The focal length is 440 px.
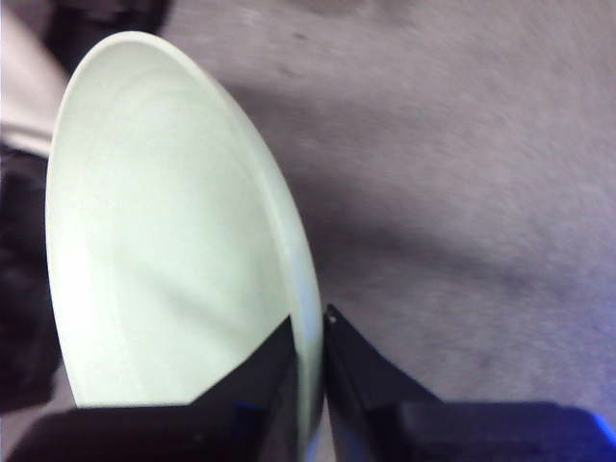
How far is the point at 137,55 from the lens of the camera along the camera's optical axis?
0.503 ft

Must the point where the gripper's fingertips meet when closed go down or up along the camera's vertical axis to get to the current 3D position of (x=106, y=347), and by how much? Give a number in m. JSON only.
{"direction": "down", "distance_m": 0.029}

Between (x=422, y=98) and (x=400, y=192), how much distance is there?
5.6 centimetres

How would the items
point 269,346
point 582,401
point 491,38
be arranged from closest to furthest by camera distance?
point 269,346, point 582,401, point 491,38

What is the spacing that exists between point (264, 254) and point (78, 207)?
0.379ft

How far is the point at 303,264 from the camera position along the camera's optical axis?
10.4 centimetres

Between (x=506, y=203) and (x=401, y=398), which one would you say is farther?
(x=506, y=203)

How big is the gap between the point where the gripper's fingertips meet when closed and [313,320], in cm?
3.1

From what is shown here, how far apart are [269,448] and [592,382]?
0.643 ft

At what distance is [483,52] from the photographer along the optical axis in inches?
9.67

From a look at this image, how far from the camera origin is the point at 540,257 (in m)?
0.223

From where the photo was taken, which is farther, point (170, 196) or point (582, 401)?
point (582, 401)

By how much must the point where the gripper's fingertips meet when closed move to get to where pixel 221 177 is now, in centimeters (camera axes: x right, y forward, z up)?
(-3.4, 2.6, 4.7)

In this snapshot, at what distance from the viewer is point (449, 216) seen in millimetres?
242

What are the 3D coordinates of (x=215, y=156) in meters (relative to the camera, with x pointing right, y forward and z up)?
(-0.036, 0.157, 0.027)

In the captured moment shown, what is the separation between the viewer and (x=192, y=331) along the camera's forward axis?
0.187 metres

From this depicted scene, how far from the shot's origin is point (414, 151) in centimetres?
25.3

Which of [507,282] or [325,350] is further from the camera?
[507,282]

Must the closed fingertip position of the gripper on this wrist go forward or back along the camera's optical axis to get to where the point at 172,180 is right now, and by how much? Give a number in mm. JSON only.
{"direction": "forward", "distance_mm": 47}

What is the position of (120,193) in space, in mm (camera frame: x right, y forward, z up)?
(-89, 201, 17)

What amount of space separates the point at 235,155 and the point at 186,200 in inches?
1.62

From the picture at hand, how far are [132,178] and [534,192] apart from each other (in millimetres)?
197

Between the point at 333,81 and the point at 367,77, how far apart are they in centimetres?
2.3

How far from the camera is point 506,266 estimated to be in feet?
0.751

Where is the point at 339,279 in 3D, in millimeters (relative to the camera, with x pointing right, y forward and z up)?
(15, 264, -29)

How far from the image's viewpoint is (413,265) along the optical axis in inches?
9.73

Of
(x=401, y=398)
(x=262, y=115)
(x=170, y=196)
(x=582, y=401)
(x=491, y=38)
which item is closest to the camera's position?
(x=401, y=398)
